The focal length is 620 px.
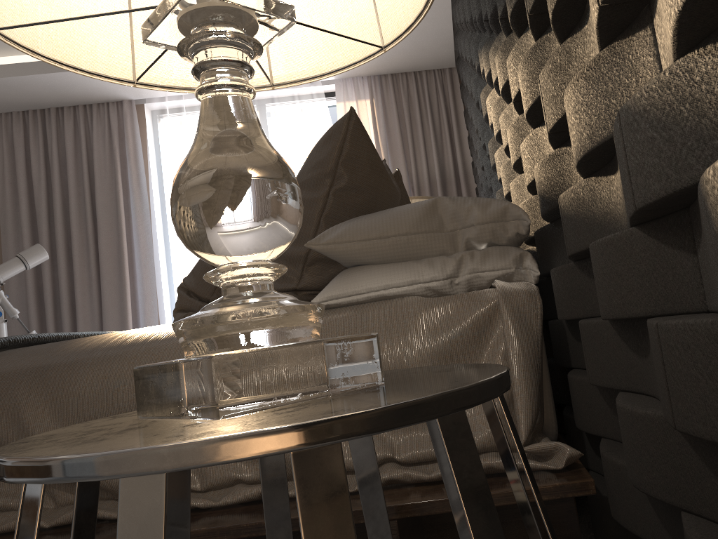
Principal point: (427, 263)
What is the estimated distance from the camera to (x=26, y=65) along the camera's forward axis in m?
4.02

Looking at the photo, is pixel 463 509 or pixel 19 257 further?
pixel 19 257

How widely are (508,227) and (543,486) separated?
535 millimetres

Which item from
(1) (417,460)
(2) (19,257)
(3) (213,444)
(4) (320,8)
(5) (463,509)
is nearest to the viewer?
(3) (213,444)

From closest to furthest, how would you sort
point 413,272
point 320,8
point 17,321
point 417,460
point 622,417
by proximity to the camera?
point 622,417
point 320,8
point 417,460
point 413,272
point 17,321

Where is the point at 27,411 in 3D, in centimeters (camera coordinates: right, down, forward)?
(-76, 28, 118)

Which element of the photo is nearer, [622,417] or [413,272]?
[622,417]

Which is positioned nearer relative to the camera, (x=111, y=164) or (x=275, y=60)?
(x=275, y=60)

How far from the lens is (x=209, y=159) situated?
0.56m

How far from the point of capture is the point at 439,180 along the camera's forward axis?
4.66 meters

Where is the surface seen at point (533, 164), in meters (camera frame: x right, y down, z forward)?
(0.23, -0.21, 1.31)

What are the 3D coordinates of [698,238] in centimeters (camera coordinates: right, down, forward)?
(24, -2, 54)

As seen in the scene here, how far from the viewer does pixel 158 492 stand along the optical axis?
0.38 m

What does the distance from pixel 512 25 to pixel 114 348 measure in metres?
1.04

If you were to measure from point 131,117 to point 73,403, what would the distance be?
398 cm

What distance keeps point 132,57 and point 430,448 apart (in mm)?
756

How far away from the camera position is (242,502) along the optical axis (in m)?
1.06

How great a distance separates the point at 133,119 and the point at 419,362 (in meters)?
4.29

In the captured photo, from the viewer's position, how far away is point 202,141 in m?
0.58

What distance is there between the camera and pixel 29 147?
4543mm

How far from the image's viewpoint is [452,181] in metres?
4.71

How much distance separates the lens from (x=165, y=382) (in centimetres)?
54

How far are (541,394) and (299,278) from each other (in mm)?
752
